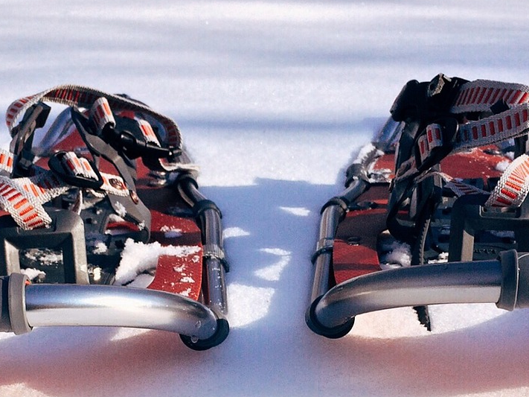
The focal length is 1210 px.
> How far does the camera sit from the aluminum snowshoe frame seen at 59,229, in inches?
26.7 in
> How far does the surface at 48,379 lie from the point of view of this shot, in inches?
26.0 in
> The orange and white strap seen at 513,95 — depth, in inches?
28.0 in
